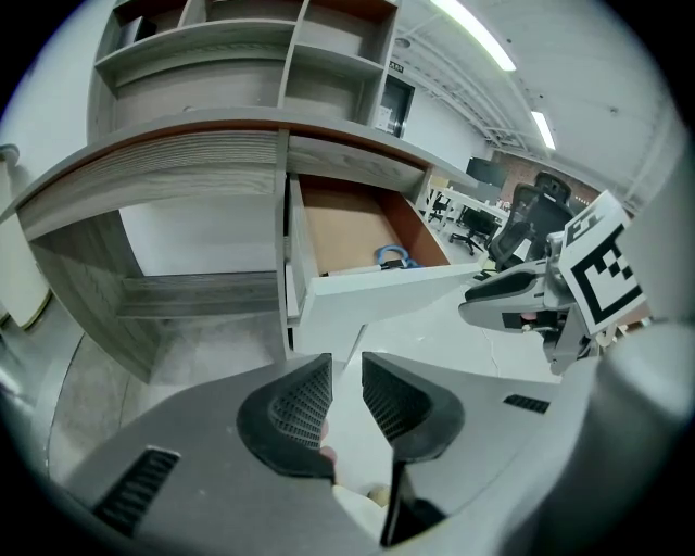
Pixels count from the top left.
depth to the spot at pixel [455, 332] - 86 centimeters.
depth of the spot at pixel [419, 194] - 23 centimeters.
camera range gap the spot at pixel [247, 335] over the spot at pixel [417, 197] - 39 centimeters.
